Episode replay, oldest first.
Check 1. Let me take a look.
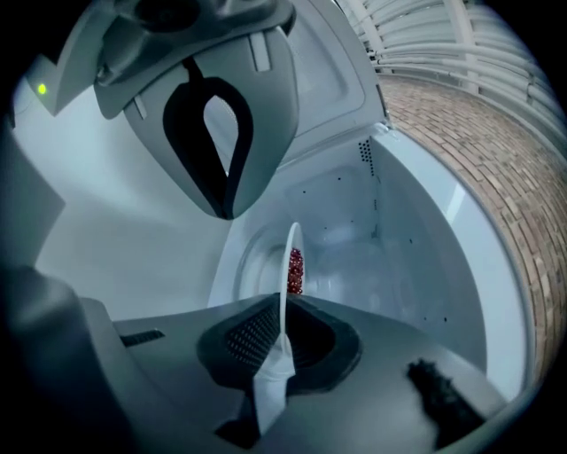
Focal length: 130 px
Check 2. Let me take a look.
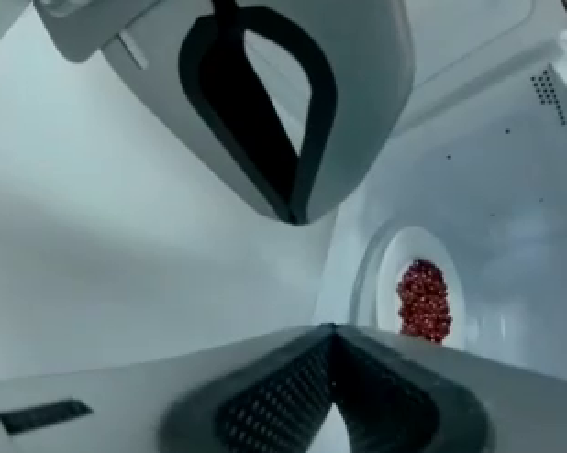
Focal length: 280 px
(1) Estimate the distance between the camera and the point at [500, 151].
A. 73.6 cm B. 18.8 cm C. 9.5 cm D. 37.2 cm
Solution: B.
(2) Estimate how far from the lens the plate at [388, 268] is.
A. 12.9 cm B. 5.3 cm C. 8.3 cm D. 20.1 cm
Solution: D.
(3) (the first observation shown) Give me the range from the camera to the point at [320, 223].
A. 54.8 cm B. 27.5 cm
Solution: B.
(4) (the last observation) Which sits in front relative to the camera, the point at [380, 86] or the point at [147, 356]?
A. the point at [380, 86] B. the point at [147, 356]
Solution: A.
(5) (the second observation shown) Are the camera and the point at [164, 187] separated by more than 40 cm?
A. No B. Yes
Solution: A.
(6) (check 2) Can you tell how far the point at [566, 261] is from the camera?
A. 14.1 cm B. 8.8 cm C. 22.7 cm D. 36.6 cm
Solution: C.
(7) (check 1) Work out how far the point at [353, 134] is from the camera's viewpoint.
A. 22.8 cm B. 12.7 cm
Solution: B.
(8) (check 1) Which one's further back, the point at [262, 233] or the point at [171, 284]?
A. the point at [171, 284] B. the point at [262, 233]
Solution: B.
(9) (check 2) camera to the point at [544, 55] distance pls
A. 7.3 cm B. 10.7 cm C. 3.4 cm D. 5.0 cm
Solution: B.
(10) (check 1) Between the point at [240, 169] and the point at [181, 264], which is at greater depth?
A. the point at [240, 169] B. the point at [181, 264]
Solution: B.
